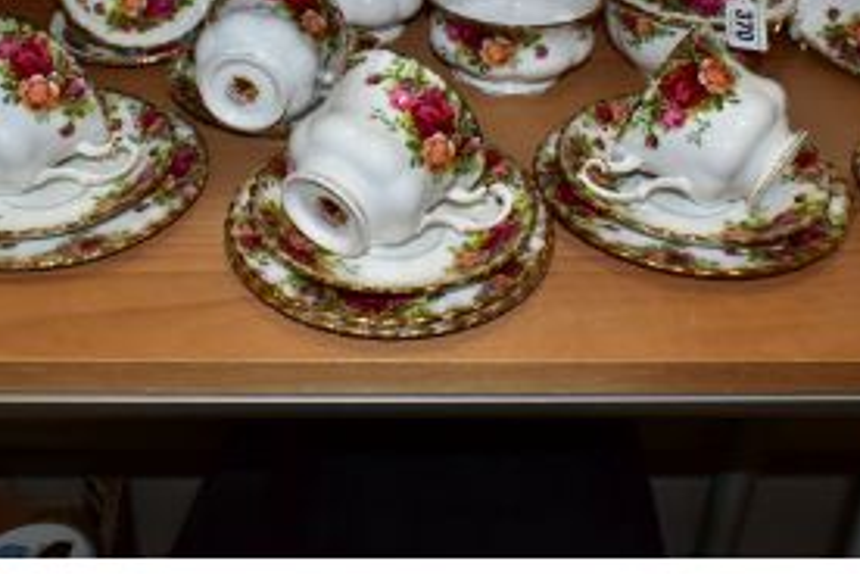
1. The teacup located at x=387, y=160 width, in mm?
97 millimetres
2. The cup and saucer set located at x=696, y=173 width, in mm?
164 millimetres
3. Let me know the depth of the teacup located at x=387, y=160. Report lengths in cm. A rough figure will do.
98 centimetres
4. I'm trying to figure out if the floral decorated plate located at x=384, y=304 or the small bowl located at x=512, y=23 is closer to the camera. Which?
the floral decorated plate
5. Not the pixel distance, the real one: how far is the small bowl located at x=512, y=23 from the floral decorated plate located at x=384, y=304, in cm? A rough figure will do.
24 centimetres
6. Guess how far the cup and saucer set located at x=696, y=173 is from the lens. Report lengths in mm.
1022 millimetres
